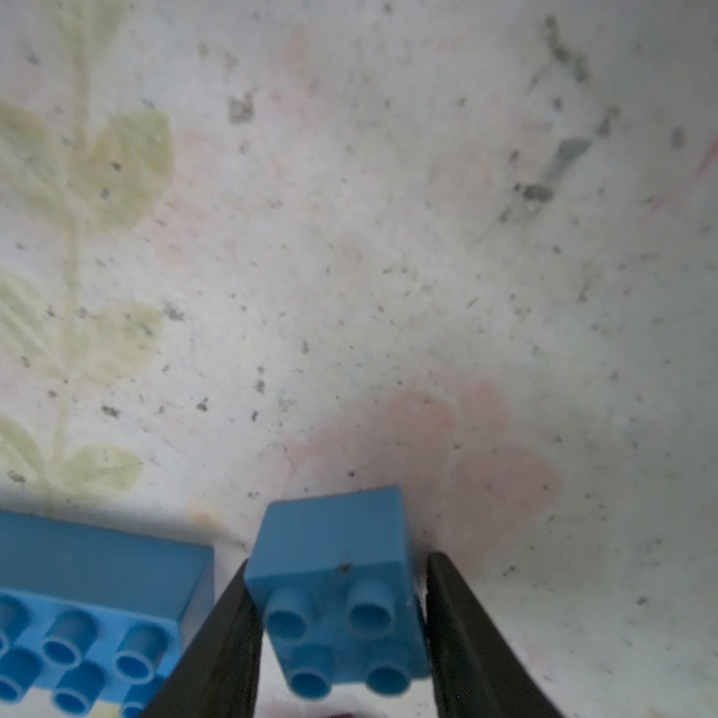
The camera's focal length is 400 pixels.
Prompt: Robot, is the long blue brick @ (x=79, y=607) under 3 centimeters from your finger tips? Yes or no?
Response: no

